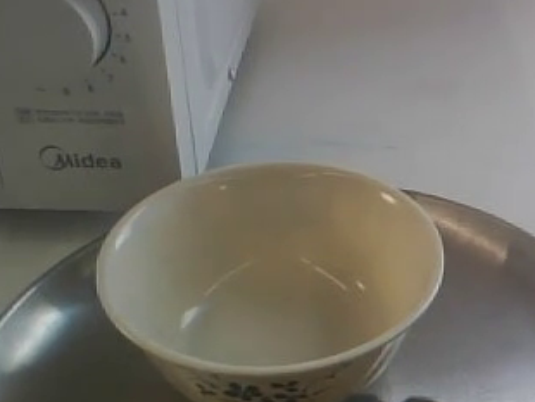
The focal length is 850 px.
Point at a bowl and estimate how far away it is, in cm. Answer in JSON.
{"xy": [271, 285], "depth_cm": 38.5}
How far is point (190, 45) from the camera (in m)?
0.423
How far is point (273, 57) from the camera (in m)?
0.618
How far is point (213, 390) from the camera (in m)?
0.300
